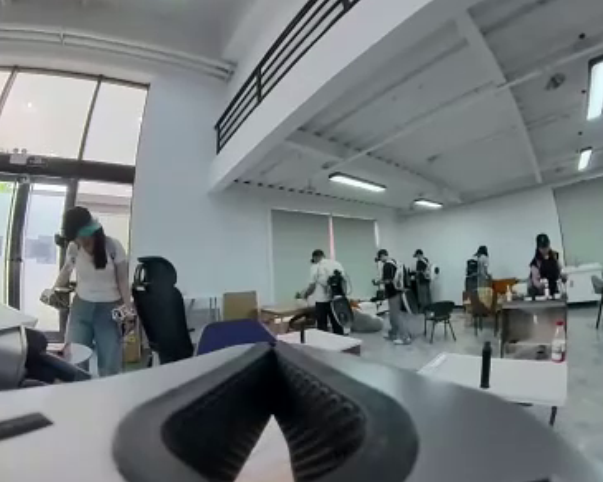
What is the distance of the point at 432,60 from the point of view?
157.0 centimetres

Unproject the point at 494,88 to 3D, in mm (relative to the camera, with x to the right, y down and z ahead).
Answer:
(1645, -1221, 1591)

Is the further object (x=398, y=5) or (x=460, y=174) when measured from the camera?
(x=460, y=174)

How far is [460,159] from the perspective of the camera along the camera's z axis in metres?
3.344

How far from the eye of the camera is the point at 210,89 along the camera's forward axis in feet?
12.599

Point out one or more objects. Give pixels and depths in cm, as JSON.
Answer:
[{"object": "hall", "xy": [88, 281], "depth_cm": 124.0}]

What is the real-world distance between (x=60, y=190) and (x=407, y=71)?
4.566m

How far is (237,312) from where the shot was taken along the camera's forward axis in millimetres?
3864

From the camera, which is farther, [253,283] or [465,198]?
[465,198]

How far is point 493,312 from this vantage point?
10.295 ft

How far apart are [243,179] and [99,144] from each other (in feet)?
7.939

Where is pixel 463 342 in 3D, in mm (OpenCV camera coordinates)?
(2286, 1450, 3137)

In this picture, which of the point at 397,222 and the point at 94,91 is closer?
the point at 94,91

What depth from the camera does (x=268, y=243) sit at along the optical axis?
4361 millimetres

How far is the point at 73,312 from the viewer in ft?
3.949

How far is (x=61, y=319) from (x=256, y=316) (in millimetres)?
2980

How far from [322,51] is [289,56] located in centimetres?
81.2

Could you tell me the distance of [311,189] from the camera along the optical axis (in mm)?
4629
